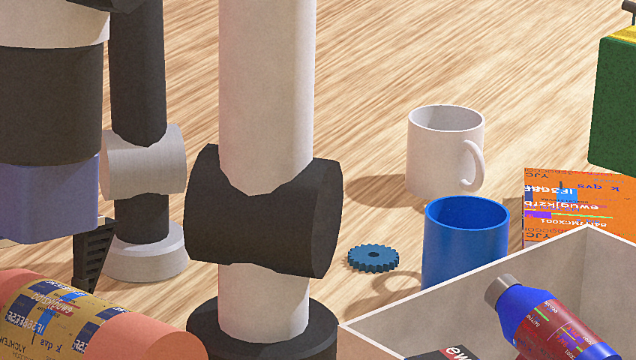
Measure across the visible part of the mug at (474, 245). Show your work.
Physical size ≈ 7.9 cm
Edges: (423, 242), (507, 247)
Size in the image = √((507 − 423)² + (247 − 242)²) = 84 px
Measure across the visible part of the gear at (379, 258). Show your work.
Physical size ≈ 5.1 cm
Edges: (347, 258), (398, 258)
Size in the image = 398 − 347 = 51 px
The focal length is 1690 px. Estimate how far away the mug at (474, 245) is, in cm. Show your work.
Depth = focal length × physical size ÷ size in the image = 1690 × 7.9 ÷ 84 = 158.9 cm
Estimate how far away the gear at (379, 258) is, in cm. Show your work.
Depth = focal length × physical size ÷ size in the image = 1690 × 5.1 ÷ 51 = 169.0 cm
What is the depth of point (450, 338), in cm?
140.4
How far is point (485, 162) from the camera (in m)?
1.93
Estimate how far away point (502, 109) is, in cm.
208.9
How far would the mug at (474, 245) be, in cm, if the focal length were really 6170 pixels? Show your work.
Depth = focal length × physical size ÷ size in the image = 6170 × 7.9 ÷ 84 = 580.3 cm
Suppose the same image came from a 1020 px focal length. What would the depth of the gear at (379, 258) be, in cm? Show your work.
Depth = focal length × physical size ÷ size in the image = 1020 × 5.1 ÷ 51 = 102.0 cm
